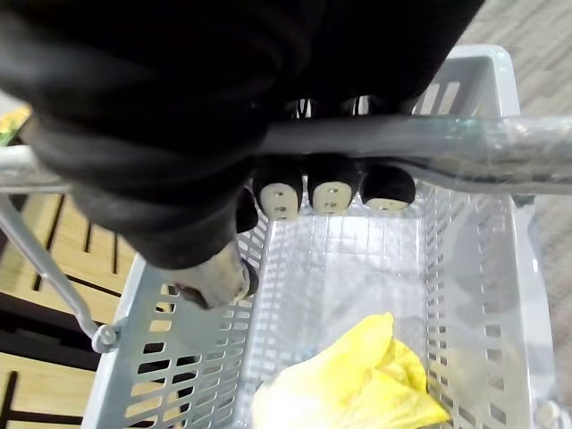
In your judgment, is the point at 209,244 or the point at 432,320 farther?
the point at 432,320

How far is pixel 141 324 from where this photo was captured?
207 mm

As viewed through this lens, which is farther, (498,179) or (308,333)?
(308,333)

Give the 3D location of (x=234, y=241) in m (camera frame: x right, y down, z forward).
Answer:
(-0.014, 0.005, 0.083)

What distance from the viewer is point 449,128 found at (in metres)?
0.07

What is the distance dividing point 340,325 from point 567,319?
0.20 metres

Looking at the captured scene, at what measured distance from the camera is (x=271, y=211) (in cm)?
10.2

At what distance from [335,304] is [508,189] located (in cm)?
27.8

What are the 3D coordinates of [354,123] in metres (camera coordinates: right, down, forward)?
(0.021, -0.028, 0.074)

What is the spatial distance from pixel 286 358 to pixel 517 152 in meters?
0.32

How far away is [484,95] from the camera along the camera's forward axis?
18.5 centimetres

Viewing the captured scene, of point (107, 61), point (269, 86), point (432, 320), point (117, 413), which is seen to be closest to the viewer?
point (107, 61)

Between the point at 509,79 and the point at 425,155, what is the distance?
0.16 meters

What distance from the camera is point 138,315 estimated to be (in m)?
0.20

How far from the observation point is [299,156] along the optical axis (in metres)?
0.08

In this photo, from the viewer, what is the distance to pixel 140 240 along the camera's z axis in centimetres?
6.3

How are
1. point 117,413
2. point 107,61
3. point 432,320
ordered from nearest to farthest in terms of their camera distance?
point 107,61, point 117,413, point 432,320

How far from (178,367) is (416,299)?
10.19 inches

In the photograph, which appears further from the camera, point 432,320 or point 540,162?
point 432,320

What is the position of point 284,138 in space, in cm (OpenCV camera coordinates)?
(0.2, -2.5, 7.7)

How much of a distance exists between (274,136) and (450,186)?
57mm

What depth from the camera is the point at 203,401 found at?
0.27m

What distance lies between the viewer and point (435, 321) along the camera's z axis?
0.27m
